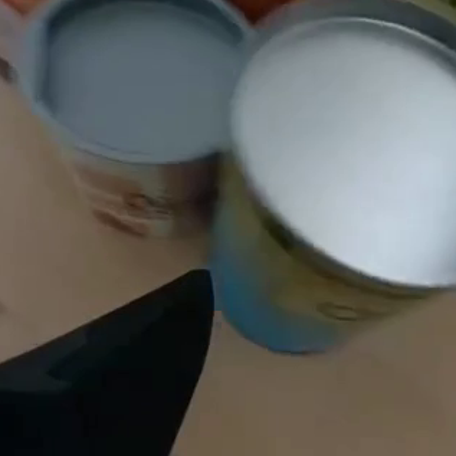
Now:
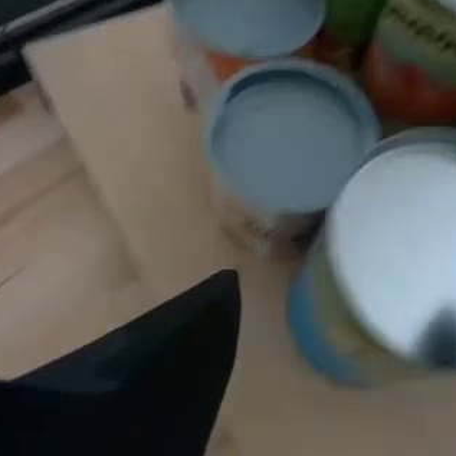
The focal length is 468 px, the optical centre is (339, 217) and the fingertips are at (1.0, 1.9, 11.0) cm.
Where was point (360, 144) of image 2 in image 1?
[240, 52]
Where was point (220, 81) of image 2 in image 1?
[25, 12]
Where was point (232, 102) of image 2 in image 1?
[55, 43]
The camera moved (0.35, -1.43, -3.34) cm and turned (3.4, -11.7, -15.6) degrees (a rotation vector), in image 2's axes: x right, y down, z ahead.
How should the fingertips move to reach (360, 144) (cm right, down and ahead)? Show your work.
Match in image 1: (240, 52)
Lens distortion: small
Corrected for the turn = (240, 52) rotated by (-3.4, 11.7, 15.6) degrees = (379, 77)
Shift in y = 77 - 144 = -67 px
Pixels from centre = 77 - 217 = -140 px
Depth = (focal length * move down - pixels from centre * move ahead) / shift = (468 * (-1.43) - (-140) * (-3.34)) / (-67) = (-669.24 - 467.6) / (-67) = -1136.84 / (-67) = 17.0 cm
Right of the camera = (x - centre x) * depth / focal length = (360 - 339) * 17.0 / 468 = 0.8 cm
Down from the camera = (y - centre y) * depth / focal length = (144 - 217) * 17.0 / 468 = -2.7 cm
Offset = (right, down, depth) - fingertips = (0.8, -2.7, 17.0) - (1.0, 1.9, 11.0) = (-0.2, -4.6, 6.0) cm
Between the fingers? no
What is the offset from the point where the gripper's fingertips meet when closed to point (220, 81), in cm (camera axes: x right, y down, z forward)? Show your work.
Match in image 1: (25, 12)
Lens distortion: small
Corrected for the turn = (25, 12) rotated by (-3.4, 11.7, 15.6) degrees = (206, 6)
Shift in y = 6 - 81 = -75 px
Pixels from centre = 6 - 217 = -211 px
Depth = (focal length * move down - pixels from centre * move ahead) / shift = (468 * (-1.43) - (-211) * (-3.34)) / (-75) = (-669.24 - 704.74) / (-75) = -1373.98 / (-75) = 18.3 cm
Right of the camera = (x - centre x) * depth / focal length = (220 - 339) * 18.3 / 468 = -4.7 cm
Down from the camera = (y - centre y) * depth / focal length = (81 - 217) * 18.3 / 468 = -5.3 cm
Offset = (right, down, depth) - fingertips = (-4.7, -5.3, 18.3) - (1.0, 1.9, 11.0) = (-5.7, -7.2, 7.3) cm
Between the fingers? no
